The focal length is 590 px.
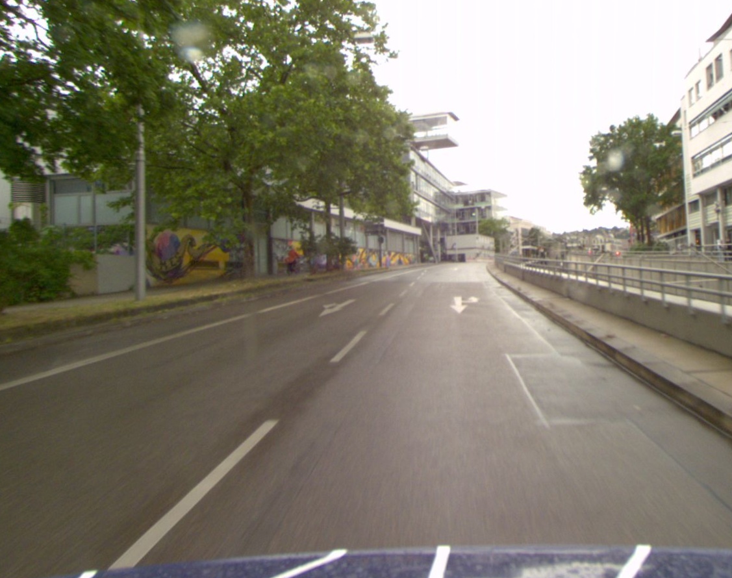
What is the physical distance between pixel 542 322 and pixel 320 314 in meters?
6.24

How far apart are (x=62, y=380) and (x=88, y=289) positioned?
62.9ft

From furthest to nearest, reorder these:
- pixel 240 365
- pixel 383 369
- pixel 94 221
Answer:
pixel 94 221 > pixel 240 365 > pixel 383 369

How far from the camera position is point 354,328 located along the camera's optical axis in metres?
13.2

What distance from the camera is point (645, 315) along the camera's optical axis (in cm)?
935

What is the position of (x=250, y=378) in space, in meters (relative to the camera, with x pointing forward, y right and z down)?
(8.39, -1.47, 1.20)

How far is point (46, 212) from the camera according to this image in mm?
27915

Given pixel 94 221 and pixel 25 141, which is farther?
pixel 94 221

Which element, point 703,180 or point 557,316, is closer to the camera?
point 557,316

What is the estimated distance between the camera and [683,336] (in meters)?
7.80

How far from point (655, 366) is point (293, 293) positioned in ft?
62.3

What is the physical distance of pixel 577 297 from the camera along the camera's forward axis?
14597 millimetres

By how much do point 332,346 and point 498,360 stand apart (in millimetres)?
3282

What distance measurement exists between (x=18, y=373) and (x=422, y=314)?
8557mm

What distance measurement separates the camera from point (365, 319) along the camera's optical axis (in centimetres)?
1451

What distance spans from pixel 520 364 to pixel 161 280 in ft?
82.8

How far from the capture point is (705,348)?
7052 mm

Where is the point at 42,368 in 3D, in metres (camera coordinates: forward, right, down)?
(10.08, -4.90, 1.20)

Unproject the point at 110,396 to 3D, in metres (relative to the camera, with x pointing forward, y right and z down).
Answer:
(7.95, -3.07, 1.31)

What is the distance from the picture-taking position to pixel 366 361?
9.26 m

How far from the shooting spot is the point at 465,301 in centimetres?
1820

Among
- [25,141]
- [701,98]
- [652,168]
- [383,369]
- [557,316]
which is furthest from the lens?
[652,168]

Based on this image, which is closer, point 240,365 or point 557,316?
point 240,365
